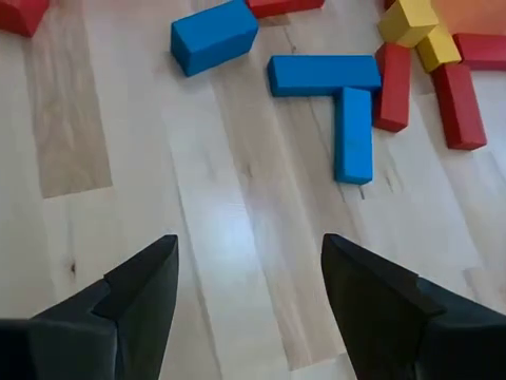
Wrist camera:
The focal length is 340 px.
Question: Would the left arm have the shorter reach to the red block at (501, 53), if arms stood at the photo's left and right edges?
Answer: No

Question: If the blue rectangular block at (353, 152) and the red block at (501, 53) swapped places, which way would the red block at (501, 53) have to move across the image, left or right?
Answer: Left

